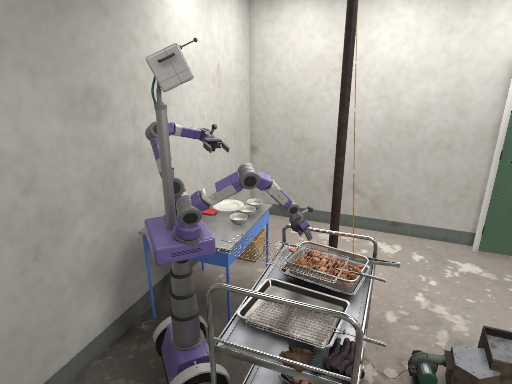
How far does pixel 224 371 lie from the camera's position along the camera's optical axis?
2008 millimetres

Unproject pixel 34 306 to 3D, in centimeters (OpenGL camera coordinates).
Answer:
(-121.3, -62.7, -196.5)

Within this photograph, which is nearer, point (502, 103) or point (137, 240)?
point (137, 240)

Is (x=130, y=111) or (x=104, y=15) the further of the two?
(x=130, y=111)

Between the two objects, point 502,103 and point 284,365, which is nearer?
point 284,365

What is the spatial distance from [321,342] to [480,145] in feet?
10.32

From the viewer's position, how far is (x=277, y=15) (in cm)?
392.6

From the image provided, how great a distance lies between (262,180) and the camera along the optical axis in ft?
5.36

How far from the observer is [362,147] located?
404.0 cm

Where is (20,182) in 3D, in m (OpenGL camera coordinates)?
(-1.183, 0.048, -1.803)

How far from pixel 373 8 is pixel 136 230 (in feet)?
10.11

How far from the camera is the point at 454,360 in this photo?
212.6cm

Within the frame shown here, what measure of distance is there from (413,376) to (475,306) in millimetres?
1173

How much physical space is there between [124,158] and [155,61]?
1.12 metres

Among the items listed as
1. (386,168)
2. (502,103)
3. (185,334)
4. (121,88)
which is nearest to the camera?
(185,334)

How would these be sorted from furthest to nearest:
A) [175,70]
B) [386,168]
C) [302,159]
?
[302,159], [386,168], [175,70]

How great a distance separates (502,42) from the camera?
128.97 inches

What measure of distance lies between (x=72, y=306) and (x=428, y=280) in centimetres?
295.1

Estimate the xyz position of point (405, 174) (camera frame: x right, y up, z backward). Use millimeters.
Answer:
(1651, 193, -3961)

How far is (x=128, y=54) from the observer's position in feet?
7.82

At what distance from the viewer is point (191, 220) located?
165.5 centimetres

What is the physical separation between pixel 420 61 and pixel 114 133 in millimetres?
2977

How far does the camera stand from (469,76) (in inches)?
135.92
